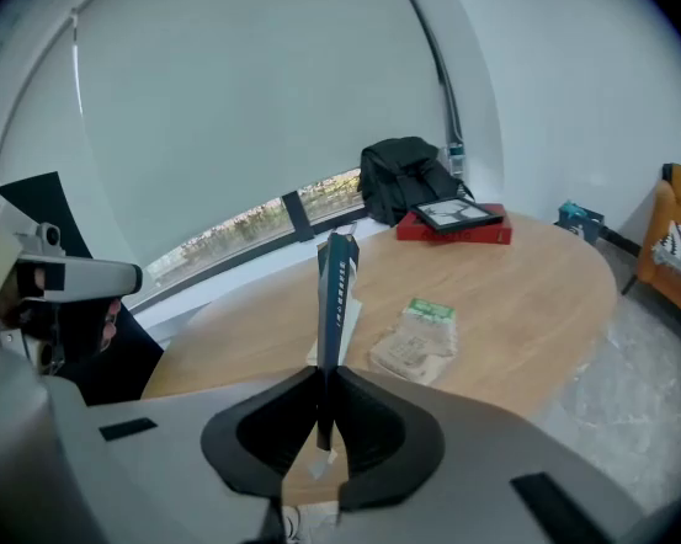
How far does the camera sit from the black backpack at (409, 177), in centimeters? 64.0 centimeters
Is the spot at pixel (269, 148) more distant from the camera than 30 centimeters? yep
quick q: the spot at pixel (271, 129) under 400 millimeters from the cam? nope
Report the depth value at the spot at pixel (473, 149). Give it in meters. 0.721 meters
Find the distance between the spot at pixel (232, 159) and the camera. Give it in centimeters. 60.3 centimeters
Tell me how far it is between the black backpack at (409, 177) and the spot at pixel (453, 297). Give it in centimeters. 56.1 centimeters
